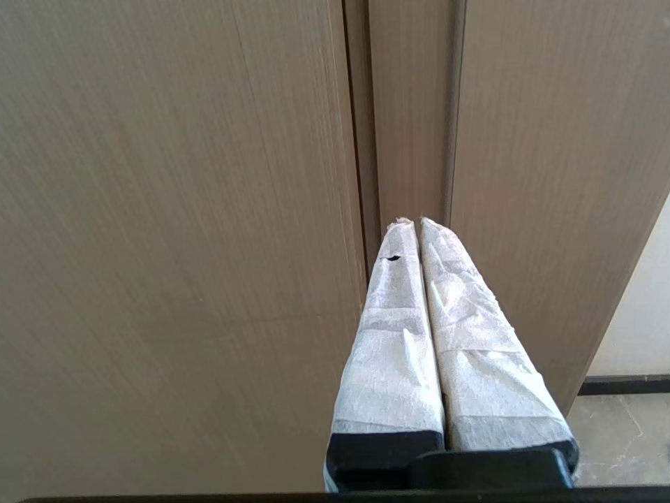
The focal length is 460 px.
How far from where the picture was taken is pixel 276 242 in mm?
337

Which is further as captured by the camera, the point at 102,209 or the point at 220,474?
the point at 220,474

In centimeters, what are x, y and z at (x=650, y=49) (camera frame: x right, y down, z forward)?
(20.3, -13.0, 27.8)

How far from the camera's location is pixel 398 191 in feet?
1.249

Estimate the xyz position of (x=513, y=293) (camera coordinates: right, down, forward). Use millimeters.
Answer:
(175, 42, 434)

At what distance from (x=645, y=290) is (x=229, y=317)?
61.0 centimetres

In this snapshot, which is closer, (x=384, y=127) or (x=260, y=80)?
(x=260, y=80)

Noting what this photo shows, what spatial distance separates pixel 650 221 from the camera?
1.201 feet

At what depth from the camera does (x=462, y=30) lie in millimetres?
282

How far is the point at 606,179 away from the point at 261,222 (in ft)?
0.875

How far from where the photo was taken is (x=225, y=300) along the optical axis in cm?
38.3

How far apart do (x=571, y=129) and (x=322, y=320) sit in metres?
0.244

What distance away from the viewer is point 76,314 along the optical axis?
15.94 inches

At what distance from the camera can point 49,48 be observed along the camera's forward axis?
258 millimetres

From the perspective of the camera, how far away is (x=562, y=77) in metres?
0.294

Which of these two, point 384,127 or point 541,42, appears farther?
point 384,127

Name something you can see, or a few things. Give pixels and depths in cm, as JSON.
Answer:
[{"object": "wood-grain door panels", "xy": [140, 230], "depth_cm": 33.9}]

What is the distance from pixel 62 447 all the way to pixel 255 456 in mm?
231
